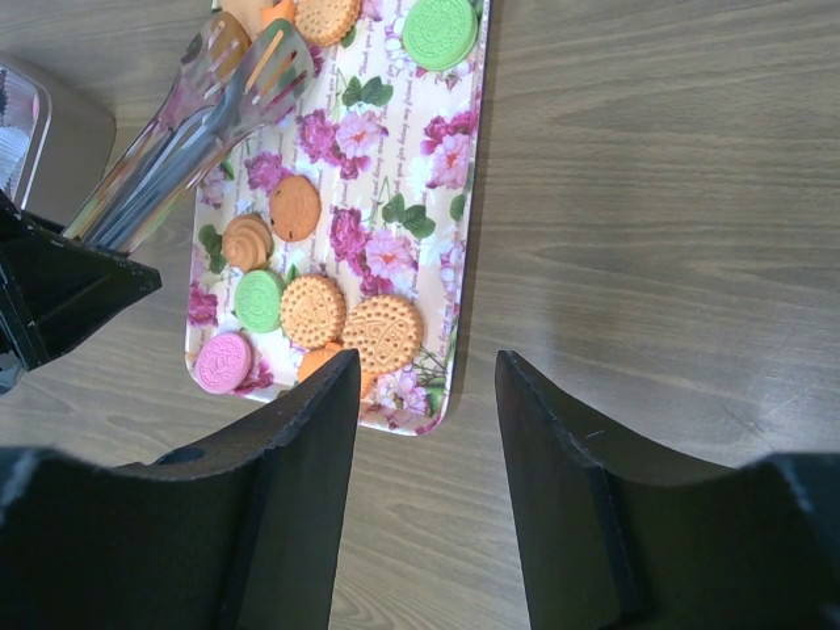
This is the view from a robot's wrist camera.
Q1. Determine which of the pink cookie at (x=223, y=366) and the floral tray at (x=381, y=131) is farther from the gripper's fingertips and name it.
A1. The pink cookie.

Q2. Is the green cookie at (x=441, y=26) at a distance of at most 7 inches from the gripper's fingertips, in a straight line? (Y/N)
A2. N.

